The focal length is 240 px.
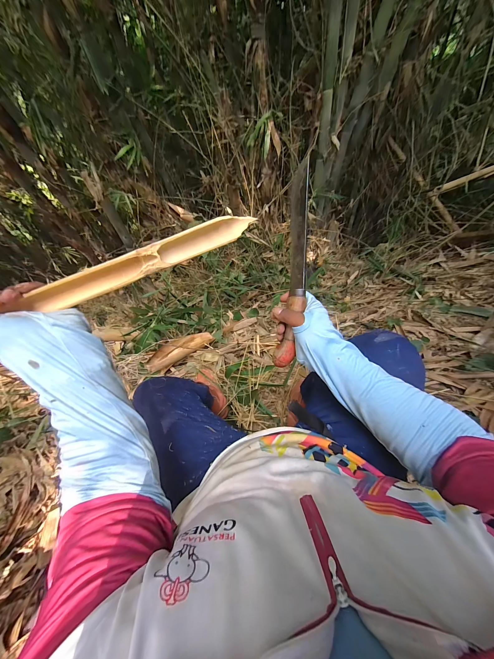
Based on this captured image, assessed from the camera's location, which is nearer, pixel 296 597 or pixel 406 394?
pixel 296 597

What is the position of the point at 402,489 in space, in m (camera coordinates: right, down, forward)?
(0.149, 0.153, 0.227)

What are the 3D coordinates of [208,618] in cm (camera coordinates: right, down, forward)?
(-2.4, 18.0, 14.8)

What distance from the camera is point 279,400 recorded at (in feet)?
2.900

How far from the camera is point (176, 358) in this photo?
115.0 cm

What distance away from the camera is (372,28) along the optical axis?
1.703 meters

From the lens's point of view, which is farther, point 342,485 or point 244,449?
point 244,449

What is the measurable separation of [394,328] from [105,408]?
124.7 centimetres

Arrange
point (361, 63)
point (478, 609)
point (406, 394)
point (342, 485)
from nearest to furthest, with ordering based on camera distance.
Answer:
point (478, 609), point (342, 485), point (406, 394), point (361, 63)

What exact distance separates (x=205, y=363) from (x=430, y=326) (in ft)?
3.597

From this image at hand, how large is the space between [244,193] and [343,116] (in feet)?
3.327

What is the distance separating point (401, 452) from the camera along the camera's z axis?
12.98 inches

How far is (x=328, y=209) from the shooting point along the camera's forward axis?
237.7cm

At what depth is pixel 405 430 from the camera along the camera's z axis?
1.035 feet

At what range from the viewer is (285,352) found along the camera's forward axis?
1.350ft

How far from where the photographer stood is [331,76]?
1.647 meters

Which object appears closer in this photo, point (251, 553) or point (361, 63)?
point (251, 553)

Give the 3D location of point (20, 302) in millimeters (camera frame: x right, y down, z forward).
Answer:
(-269, -32, 282)

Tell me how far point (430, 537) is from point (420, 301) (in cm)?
164.5

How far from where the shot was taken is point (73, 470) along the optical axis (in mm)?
271

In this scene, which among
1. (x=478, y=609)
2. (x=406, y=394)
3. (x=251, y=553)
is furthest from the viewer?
(x=406, y=394)

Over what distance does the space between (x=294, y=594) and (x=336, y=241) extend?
2609mm

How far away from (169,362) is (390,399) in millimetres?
983
